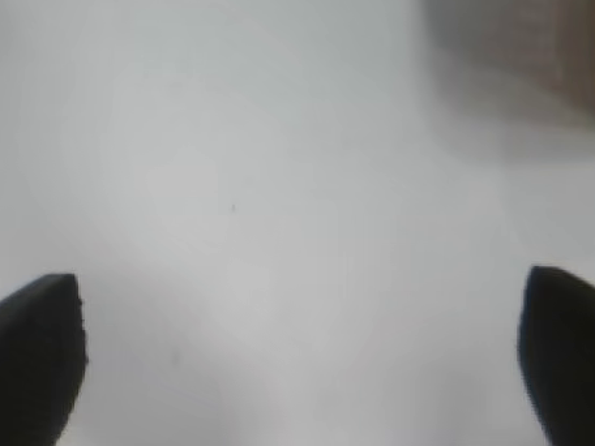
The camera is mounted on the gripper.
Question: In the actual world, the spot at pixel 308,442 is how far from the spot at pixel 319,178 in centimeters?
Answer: Looks like 16.1 cm.

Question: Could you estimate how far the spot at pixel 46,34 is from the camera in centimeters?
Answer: The spot at pixel 46,34 sits about 33.7 cm away.

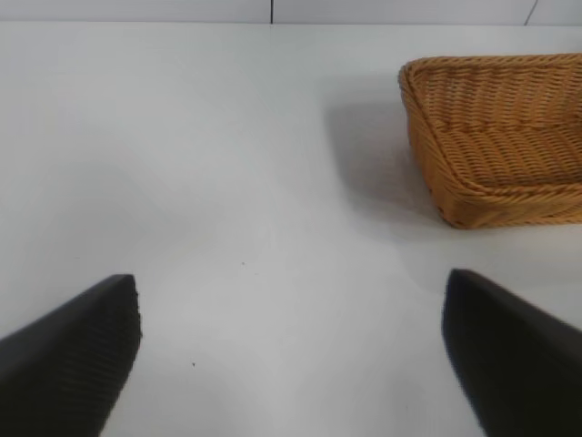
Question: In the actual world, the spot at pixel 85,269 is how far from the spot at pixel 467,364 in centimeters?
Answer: Looks like 39.2 cm.

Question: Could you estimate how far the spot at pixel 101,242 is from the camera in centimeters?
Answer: The spot at pixel 101,242 sits about 44.5 cm away.

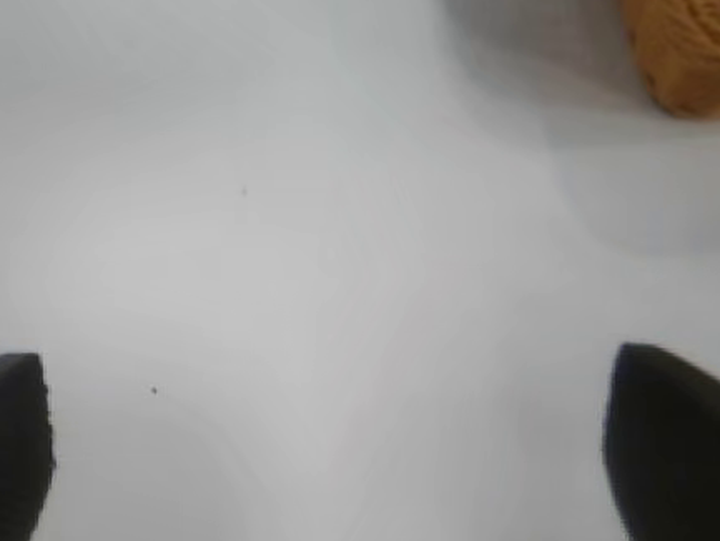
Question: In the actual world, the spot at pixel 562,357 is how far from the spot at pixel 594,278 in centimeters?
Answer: Looks like 4.1 cm.

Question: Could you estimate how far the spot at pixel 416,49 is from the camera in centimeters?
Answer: The spot at pixel 416,49 sits about 43.5 cm away.

